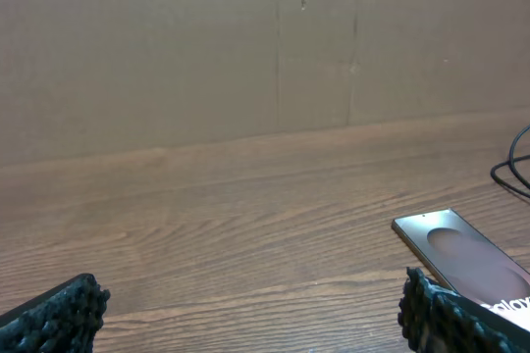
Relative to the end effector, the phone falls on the right.
